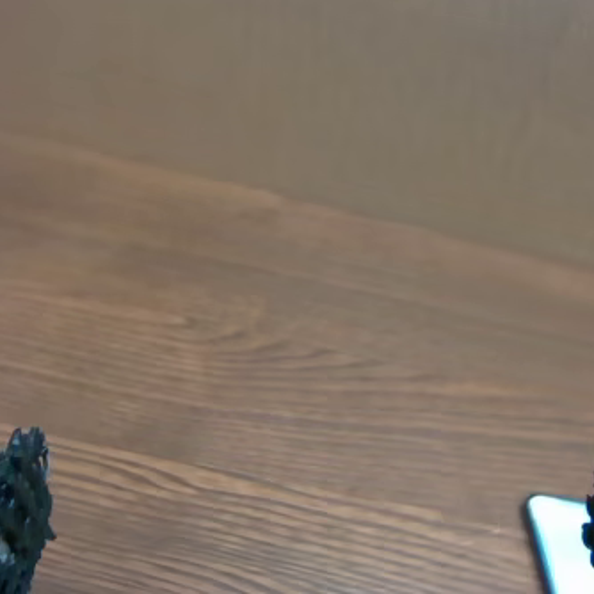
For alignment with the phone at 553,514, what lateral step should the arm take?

122 mm right.

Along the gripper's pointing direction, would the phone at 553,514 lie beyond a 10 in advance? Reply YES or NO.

NO.

